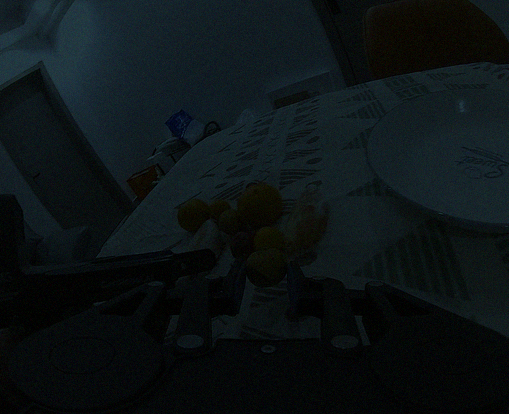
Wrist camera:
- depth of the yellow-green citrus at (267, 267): 0.128 m
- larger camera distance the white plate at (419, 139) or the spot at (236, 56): the spot at (236, 56)
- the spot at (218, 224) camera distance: 0.262 m
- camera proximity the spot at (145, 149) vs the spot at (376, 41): the spot at (376, 41)
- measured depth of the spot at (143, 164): 2.478 m
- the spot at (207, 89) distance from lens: 1.795 m
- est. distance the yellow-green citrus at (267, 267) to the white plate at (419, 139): 0.199 m
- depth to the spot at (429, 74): 0.346 m
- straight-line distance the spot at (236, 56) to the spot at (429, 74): 1.517 m
